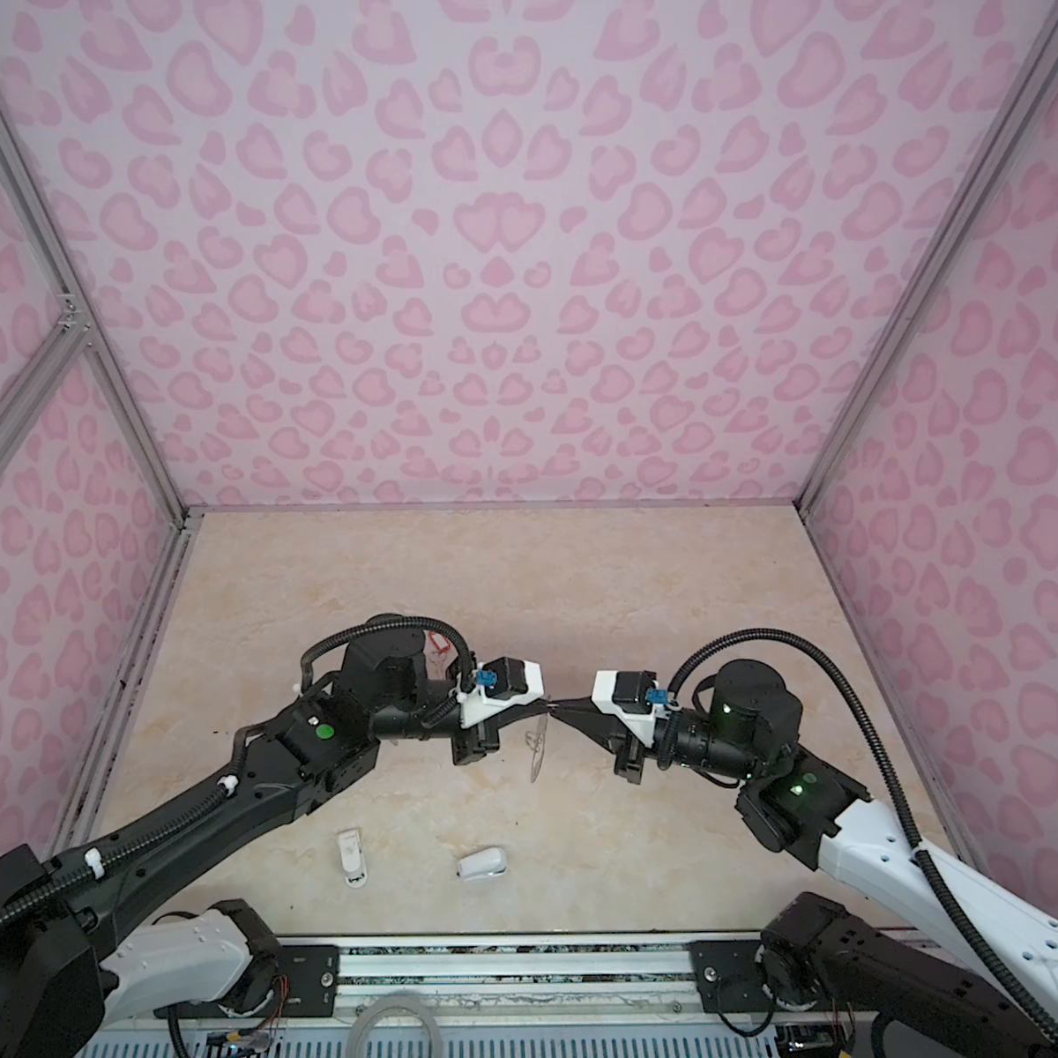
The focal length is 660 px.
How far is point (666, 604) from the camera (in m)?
1.09
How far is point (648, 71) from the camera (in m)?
0.76
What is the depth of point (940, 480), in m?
0.94
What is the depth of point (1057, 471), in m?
0.76
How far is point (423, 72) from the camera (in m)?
0.76
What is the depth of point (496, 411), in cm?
110.5
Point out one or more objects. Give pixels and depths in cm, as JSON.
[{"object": "aluminium base rail", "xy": [301, 994], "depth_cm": 73.9}]
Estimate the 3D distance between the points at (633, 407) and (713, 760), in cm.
65.9
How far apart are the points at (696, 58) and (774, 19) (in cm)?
8.4
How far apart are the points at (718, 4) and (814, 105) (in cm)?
16.2
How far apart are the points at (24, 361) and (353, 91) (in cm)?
53.2
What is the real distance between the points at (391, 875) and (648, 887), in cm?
32.0
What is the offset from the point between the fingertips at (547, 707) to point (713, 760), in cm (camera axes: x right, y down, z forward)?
14.7, 3.6, -6.5
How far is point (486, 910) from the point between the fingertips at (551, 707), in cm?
29.3
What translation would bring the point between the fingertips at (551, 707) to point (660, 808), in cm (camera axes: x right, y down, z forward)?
17.0, 17.3, 17.7
